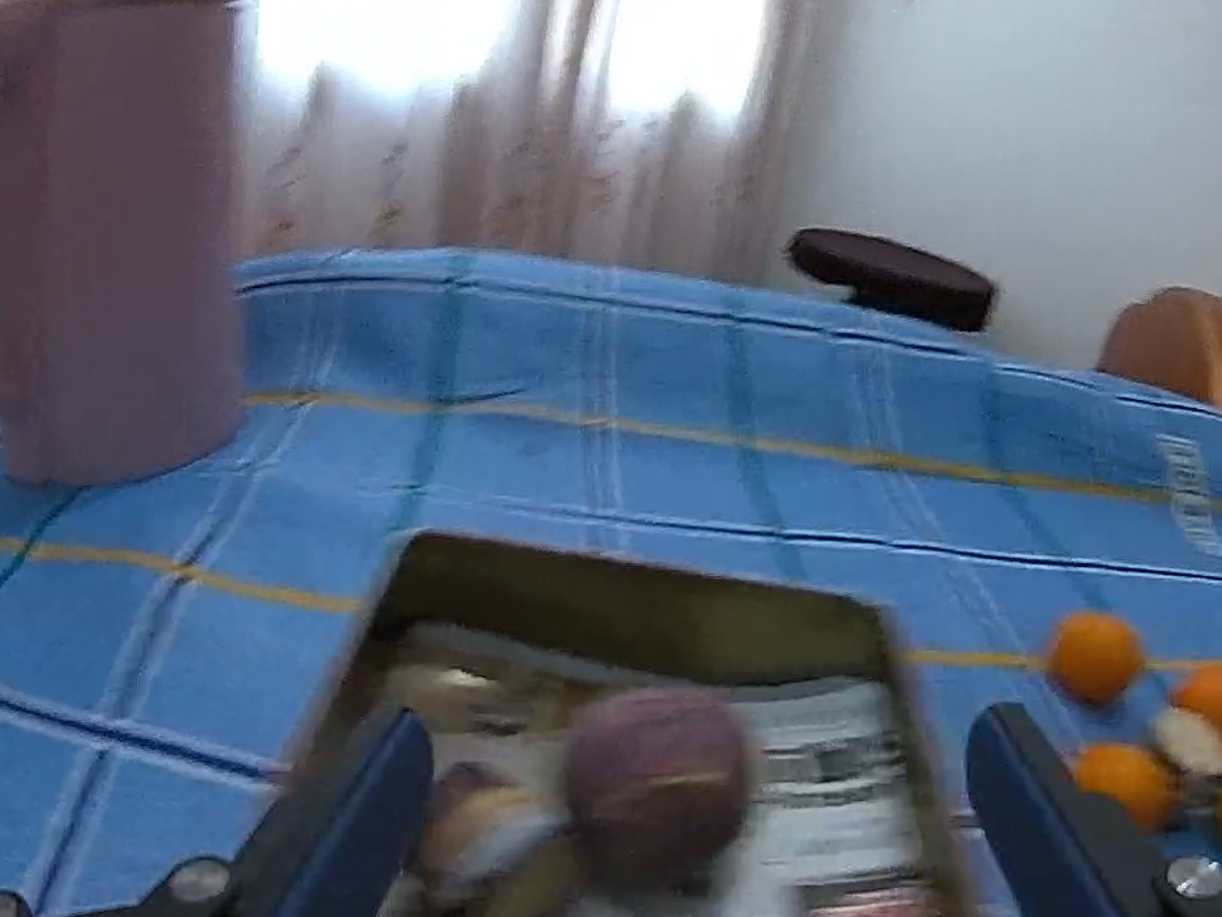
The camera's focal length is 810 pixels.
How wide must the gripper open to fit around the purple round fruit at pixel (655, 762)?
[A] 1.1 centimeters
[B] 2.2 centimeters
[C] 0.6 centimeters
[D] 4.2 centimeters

[D]

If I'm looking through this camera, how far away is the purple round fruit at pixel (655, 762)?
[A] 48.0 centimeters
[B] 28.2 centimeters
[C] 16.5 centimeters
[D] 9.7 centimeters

[C]

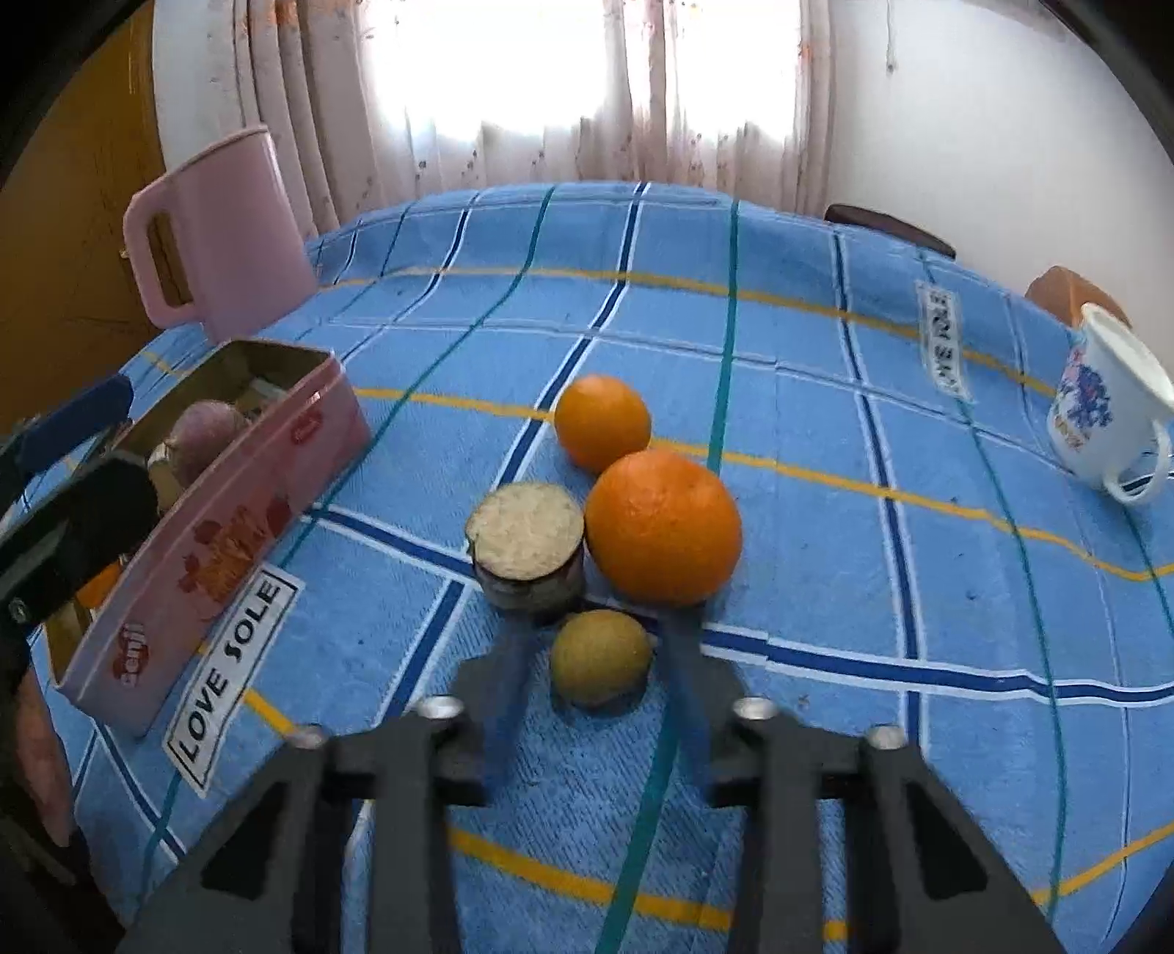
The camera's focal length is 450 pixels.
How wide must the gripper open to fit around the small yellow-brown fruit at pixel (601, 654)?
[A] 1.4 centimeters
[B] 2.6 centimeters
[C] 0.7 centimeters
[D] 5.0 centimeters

[B]

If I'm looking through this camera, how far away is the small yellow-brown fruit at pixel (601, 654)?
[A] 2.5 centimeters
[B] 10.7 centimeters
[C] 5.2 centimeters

[B]

